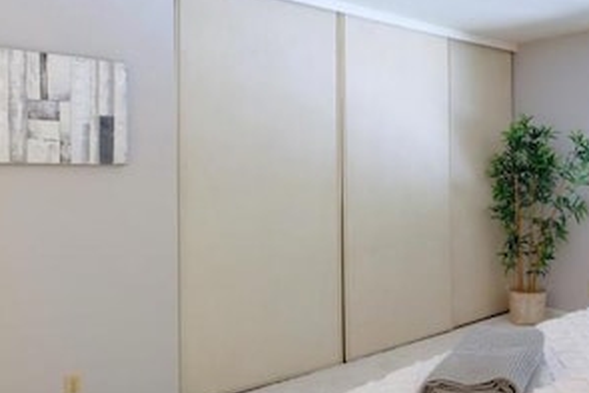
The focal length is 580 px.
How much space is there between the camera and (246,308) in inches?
142

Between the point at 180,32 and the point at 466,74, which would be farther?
the point at 466,74

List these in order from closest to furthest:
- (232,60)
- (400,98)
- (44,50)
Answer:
(44,50) < (232,60) < (400,98)

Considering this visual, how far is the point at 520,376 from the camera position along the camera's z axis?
1651 millimetres

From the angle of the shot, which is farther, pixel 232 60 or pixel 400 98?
pixel 400 98

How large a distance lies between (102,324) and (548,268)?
344 cm

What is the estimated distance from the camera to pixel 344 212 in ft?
13.1

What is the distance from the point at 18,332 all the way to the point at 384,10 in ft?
9.32

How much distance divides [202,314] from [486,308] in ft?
8.35

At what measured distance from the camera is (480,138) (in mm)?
4763

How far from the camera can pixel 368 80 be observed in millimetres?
4068

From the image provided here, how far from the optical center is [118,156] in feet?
10.2

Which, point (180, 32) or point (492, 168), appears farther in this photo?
point (492, 168)

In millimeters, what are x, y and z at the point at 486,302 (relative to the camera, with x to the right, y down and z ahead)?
(1652, 913, 4844)

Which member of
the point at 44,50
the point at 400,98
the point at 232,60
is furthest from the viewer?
the point at 400,98

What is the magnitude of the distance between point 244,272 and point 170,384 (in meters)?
0.69

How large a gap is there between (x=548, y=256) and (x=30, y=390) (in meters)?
3.55

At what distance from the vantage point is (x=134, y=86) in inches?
125

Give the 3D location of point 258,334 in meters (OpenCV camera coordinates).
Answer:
(-0.17, 0.80, 3.64)

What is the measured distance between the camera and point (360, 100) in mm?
4033

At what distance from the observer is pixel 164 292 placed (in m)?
3.30

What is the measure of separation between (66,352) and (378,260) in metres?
1.97

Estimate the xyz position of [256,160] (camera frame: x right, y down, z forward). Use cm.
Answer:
(-20, -22, 362)
